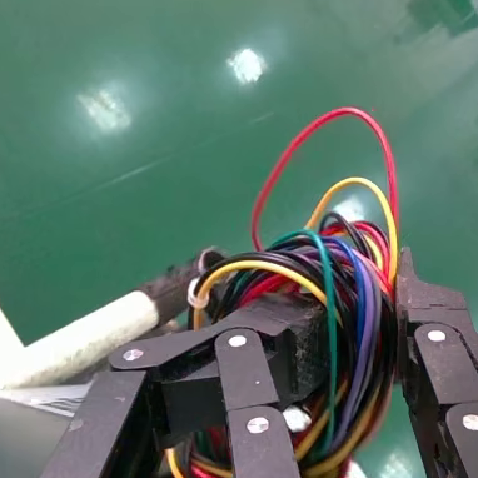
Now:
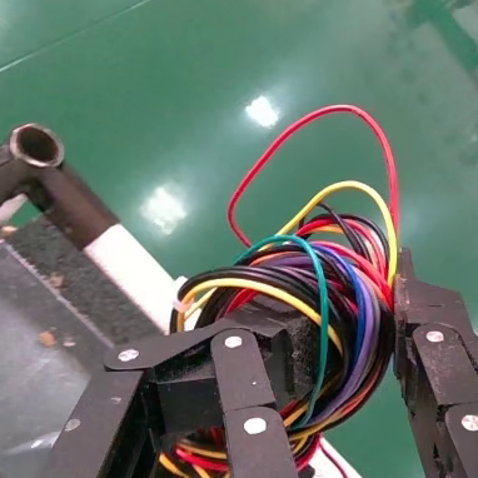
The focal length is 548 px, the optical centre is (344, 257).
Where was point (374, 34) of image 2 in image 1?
[467, 151]
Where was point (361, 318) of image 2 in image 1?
moved
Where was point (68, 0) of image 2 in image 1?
[203, 112]
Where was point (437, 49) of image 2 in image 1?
out of view
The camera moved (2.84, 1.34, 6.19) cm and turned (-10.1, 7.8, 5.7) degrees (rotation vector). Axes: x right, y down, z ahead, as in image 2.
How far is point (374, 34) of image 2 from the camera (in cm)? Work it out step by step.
In image 1: (467, 151)
Lens distortion: small
Without the rotation = (467, 151) rotated by (10.1, -7.8, -5.7) degrees = (379, 41)
Shift in y = 41 − 34 = 7 px, too small to triangulate
Depth ≈ 266.4 cm
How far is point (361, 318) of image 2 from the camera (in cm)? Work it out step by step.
In image 1: it moved, so can't triangulate
Depth ≈ 14.0 cm
